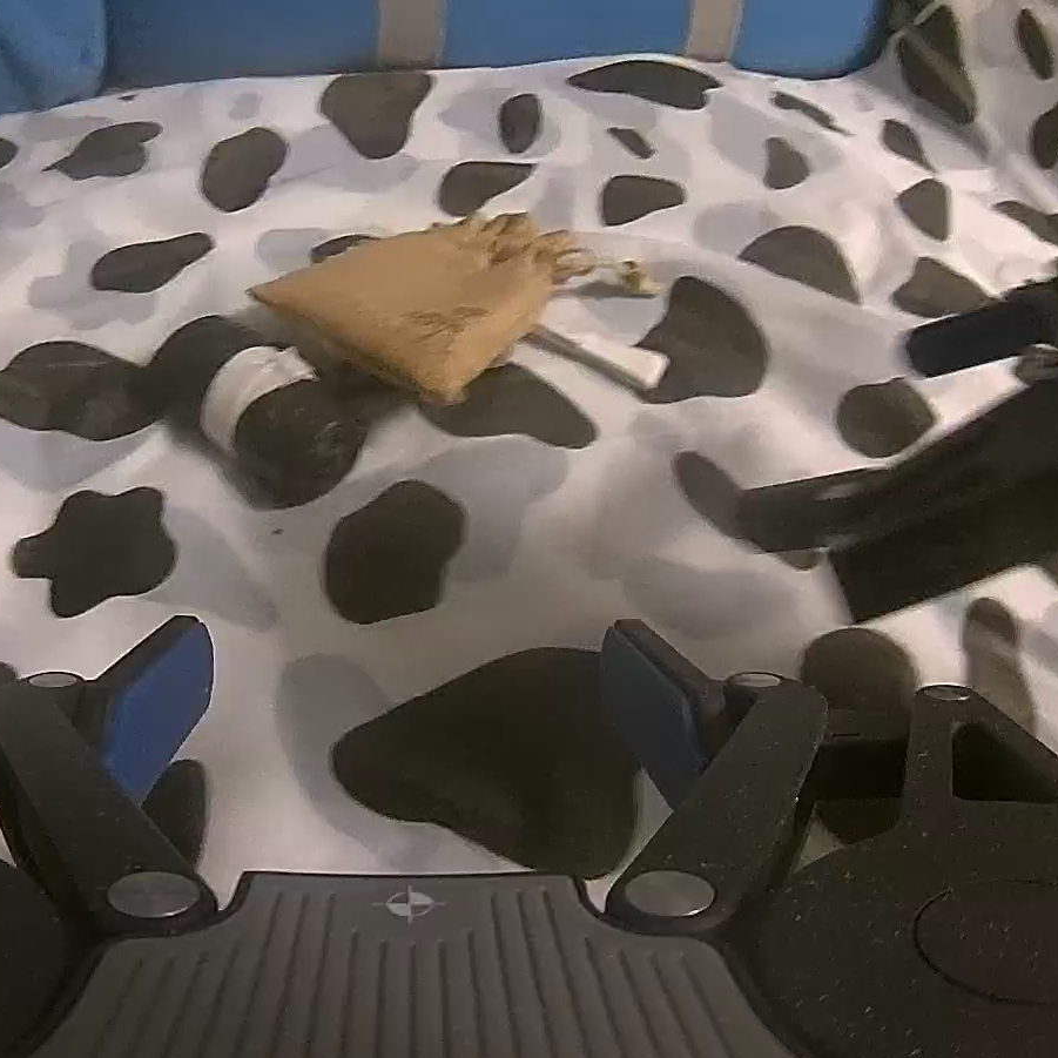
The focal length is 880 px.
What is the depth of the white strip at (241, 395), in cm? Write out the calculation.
Real span: about 4.5 cm
Endpoints: (203, 432), (291, 349)
Span in the image = sqrt((291 - 203)^2 + (432 - 349)^2) = 121 px
Depth = focal length * real span / span in the image = 880 * 4.5 / 121 = 32.7 cm
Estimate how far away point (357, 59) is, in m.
0.526
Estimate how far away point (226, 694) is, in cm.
25.5
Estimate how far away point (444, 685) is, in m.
0.266
